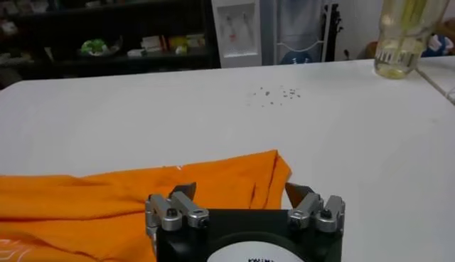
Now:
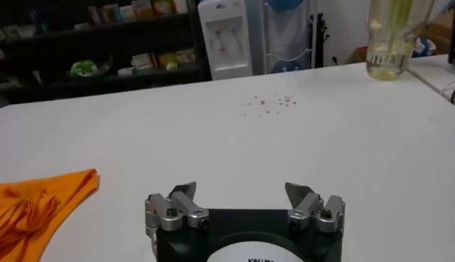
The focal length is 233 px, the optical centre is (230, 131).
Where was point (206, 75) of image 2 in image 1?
[215, 63]
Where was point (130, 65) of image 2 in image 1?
[140, 46]
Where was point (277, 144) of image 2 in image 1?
[279, 135]
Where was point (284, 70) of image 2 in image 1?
[294, 61]
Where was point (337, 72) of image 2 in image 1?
[345, 67]
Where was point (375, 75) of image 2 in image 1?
[382, 73]
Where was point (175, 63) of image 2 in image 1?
[185, 47]
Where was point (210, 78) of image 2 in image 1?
[219, 66]
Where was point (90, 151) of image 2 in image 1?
[100, 130]
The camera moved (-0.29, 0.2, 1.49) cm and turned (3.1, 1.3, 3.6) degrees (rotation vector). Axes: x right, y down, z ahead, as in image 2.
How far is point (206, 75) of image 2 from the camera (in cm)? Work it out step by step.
Match in image 1: (215, 63)
Lens distortion: small
With the camera's turn undone = (215, 63) rotated by (-3.1, -1.3, -3.6) degrees = (206, 78)
Shift in y = 78 − 75 = 3 px, too small to triangulate
Depth by eye ≈ 185.7 cm
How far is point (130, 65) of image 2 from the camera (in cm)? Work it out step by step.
Match in image 1: (140, 46)
Lens distortion: small
With the camera's turn undone = (140, 46) rotated by (-3.1, -1.3, -3.6) degrees = (131, 65)
Shift in x = 131 − 130 = 1 px, too small to triangulate
Depth by eye ≈ 205.5 cm
